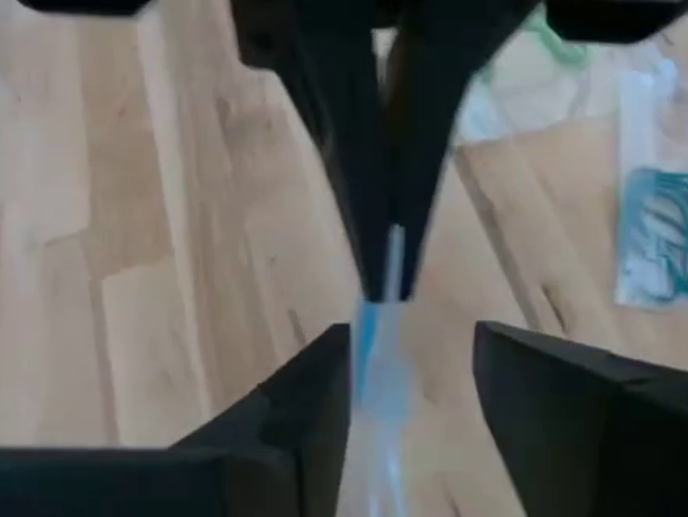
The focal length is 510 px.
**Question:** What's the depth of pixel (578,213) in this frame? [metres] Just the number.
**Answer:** 0.290

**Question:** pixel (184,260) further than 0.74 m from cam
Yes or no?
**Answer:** no

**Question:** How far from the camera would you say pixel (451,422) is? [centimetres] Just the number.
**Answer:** 25.1

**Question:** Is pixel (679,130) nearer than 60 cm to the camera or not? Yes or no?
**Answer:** yes

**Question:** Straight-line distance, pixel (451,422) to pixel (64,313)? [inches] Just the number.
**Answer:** 8.7

